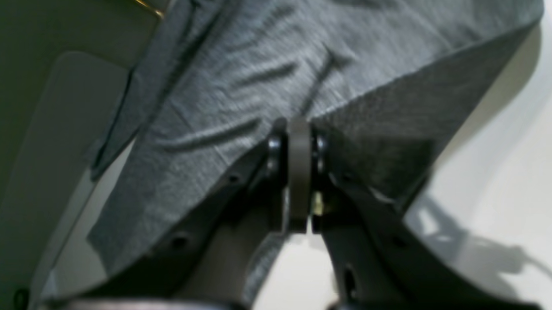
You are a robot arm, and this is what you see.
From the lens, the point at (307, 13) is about 25.1 centimetres away.
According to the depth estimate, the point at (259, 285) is 23.5 centimetres from the camera.
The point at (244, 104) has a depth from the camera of 28.6 centimetres.
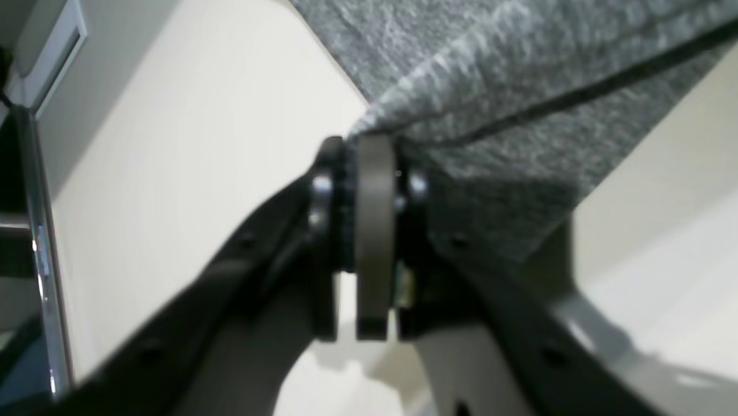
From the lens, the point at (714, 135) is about 14.3 centimetres away.
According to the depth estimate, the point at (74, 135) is 43.3 centimetres from the camera.
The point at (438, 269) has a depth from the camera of 8.8 centimetres.
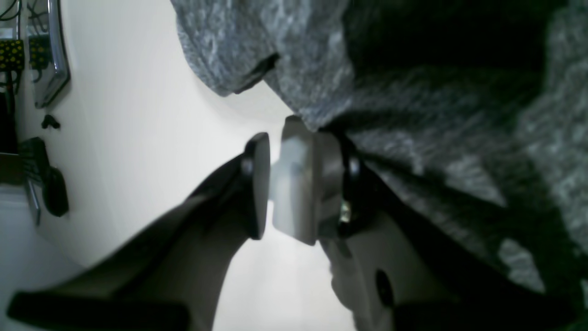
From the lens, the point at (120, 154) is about 25.7 centimetres away.
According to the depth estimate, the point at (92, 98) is 26.3 centimetres from the camera.
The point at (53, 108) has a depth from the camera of 37.7 centimetres.
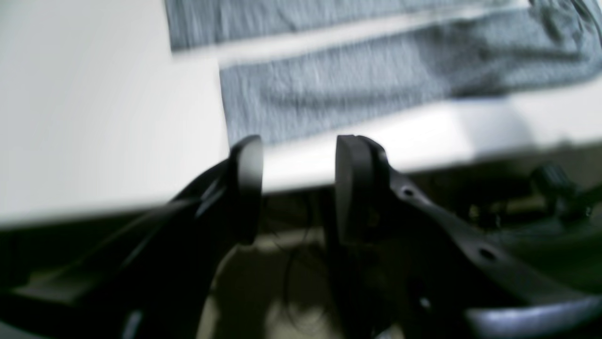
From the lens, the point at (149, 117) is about 23.2 centimetres away.
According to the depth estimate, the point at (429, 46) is 26.5 centimetres from the camera.
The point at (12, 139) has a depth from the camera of 22.2 centimetres.
